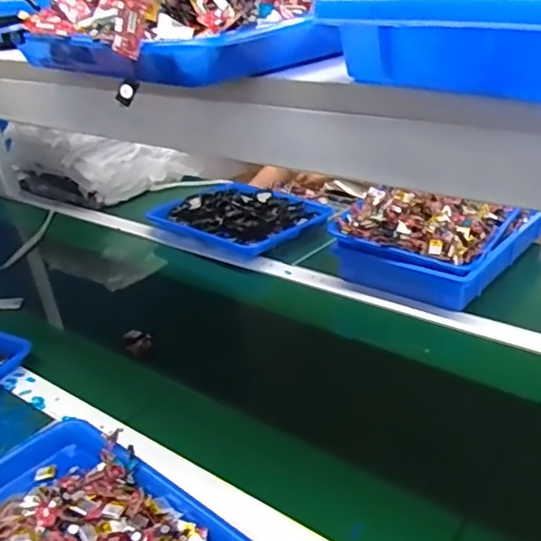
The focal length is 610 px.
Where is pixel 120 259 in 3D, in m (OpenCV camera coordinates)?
(-0.334, -0.021, 1.402)

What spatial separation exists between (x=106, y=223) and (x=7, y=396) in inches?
20.80

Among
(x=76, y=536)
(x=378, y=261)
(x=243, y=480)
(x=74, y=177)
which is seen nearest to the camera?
(x=76, y=536)

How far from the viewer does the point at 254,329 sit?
6.964 feet

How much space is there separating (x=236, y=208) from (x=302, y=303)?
2.398ft

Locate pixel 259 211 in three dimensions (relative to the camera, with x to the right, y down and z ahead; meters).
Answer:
(-0.018, -0.110, 1.179)

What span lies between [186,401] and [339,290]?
0.346 m

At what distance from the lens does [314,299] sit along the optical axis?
1850 millimetres

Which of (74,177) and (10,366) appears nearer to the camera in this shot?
(10,366)

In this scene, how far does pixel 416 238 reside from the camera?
35.30 inches

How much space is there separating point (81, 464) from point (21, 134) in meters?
0.955

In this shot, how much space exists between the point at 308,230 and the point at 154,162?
468 mm

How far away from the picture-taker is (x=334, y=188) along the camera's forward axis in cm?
146.9

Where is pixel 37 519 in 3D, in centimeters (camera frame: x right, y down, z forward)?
(-20.9, 22.5, 54.7)

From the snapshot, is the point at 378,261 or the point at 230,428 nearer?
the point at 230,428

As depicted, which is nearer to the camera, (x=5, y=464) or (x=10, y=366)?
(x=5, y=464)

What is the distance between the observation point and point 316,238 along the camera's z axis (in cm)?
113.2

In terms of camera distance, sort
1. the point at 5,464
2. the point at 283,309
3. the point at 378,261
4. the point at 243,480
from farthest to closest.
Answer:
the point at 283,309 → the point at 378,261 → the point at 243,480 → the point at 5,464

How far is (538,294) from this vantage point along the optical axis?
105.3 cm

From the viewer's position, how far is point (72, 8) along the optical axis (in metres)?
0.413

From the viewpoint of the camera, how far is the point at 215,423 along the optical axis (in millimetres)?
753

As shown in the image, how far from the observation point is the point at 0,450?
28.38 inches

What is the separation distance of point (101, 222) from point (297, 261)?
17.97 inches
